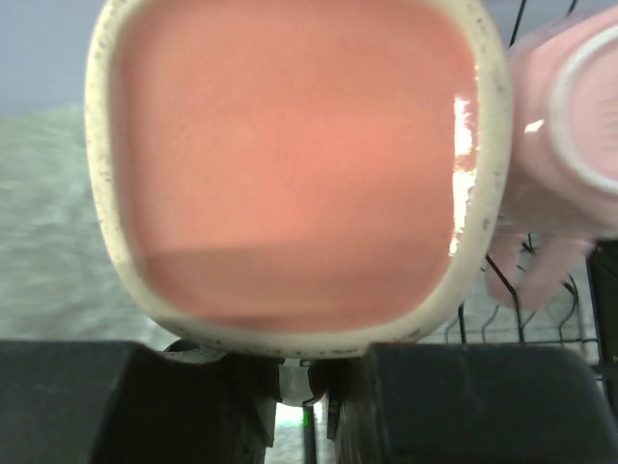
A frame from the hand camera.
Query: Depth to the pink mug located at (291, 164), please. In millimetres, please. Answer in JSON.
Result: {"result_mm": 71}
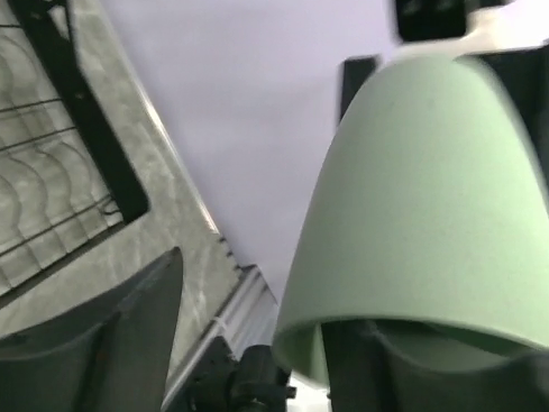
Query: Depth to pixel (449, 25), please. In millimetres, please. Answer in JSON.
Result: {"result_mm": 238}
